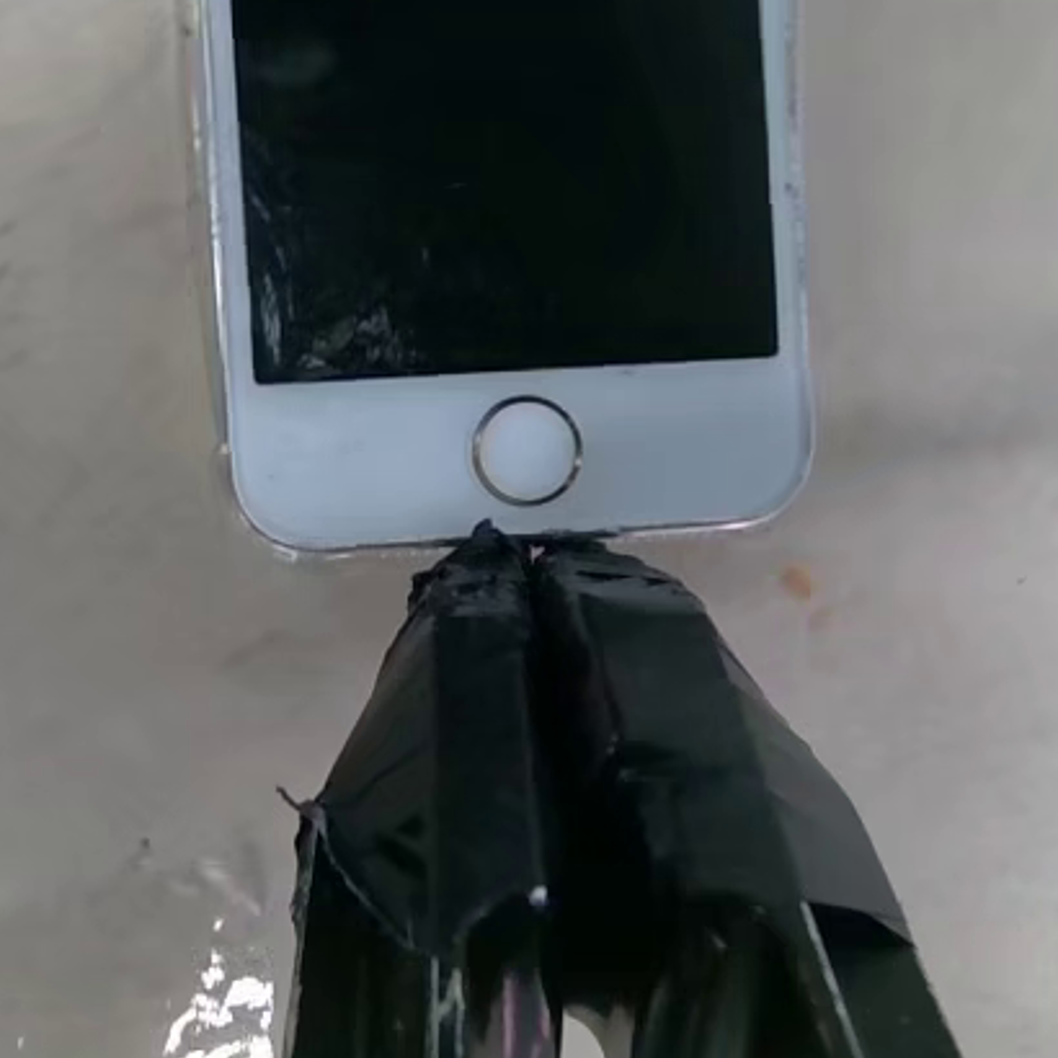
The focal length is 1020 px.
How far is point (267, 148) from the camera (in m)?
0.096
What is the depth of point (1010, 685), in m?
0.117
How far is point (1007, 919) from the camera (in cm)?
12.0
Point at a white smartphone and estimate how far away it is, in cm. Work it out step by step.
Location: (499, 94)
Opposite edges: (213, 213), (798, 191)
Apparent size = √((798 − 213)² + (213 − 191)²) = 585 px
Physical size ≈ 5.8 cm
Depth = focal length × physical size / apparent size = 1020 × 5.8 / 585 = 10.1 cm
